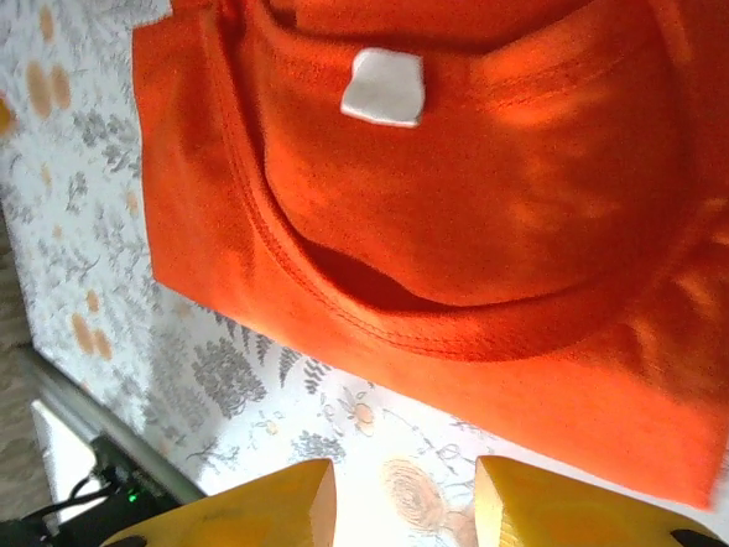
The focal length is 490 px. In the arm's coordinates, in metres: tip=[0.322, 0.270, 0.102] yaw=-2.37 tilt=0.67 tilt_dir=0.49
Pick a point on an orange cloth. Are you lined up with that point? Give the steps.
Orange cloth: pixel (546, 260)
Spot straight below the gripper: (514, 387)
Error right in the image ≈ 0.008 m
Error up in the image ≈ 0.037 m
Image right, in the arm's axes = (cos(yaw), sin(yaw)) = (cos(-2.37), sin(-2.37)) = (-0.717, -0.697)
Image up, in the arm's axes = (-sin(yaw), cos(yaw)) = (0.697, -0.717)
Move = error right × image right + error up × image up = 0.008 × (-0.717, -0.697) + 0.037 × (0.697, -0.717) = (0.020, -0.032) m
Goal = tip + move = (0.322, 0.270) + (0.020, -0.032) = (0.342, 0.238) m
Distance to move = √(0.020² + (-0.032)²) = 0.038 m
Lined up (within 0.02 m)? 0.038 ≥ 0.02, so no
